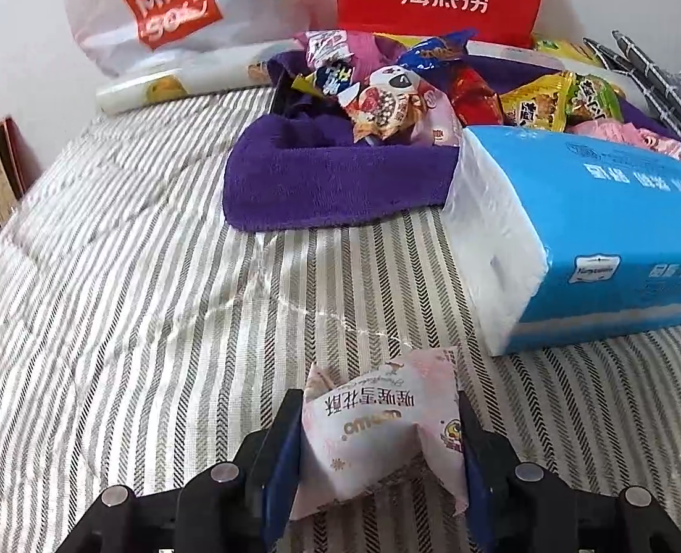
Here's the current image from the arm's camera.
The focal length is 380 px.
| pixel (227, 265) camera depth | 17.5 centimetres |
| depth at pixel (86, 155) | 28.0 centimetres |
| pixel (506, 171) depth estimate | 11.9 centimetres |
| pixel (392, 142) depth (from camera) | 18.8 centimetres |
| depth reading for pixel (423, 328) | 14.5 centimetres |
